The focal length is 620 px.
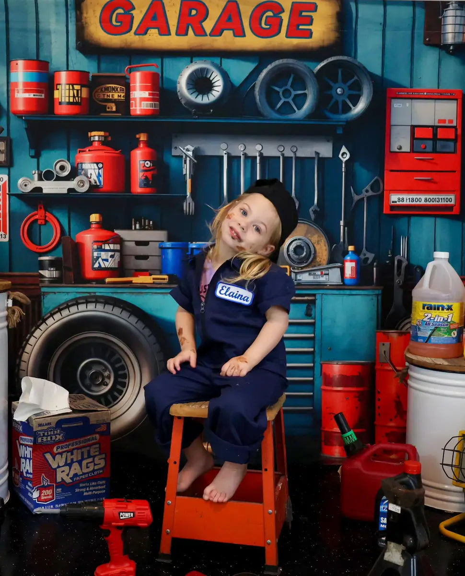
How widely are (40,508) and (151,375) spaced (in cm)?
75

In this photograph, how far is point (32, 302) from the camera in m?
2.82

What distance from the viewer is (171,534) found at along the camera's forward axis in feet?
6.13

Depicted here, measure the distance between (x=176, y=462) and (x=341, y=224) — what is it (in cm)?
140

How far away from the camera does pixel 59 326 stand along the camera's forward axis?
2.75 m

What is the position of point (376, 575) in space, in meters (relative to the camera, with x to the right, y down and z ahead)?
(0.38, 0.77, 1.66)

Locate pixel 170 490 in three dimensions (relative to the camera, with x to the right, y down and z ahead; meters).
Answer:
(-0.19, 0.61, 1.86)

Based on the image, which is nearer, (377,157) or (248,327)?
(248,327)

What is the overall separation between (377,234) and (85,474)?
5.25 feet

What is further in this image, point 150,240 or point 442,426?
point 150,240

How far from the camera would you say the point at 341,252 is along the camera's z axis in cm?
279

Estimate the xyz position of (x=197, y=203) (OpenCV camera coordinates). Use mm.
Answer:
(-157, -382, 2793)

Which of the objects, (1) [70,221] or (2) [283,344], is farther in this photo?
(1) [70,221]

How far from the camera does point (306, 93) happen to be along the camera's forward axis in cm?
274

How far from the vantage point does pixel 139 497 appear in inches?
92.3

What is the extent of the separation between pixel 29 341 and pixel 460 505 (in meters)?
1.90

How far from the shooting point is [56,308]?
2.76m

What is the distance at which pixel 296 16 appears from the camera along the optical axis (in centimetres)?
271

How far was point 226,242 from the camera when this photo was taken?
2.04 meters

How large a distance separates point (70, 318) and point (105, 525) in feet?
4.01

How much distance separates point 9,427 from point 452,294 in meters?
1.96
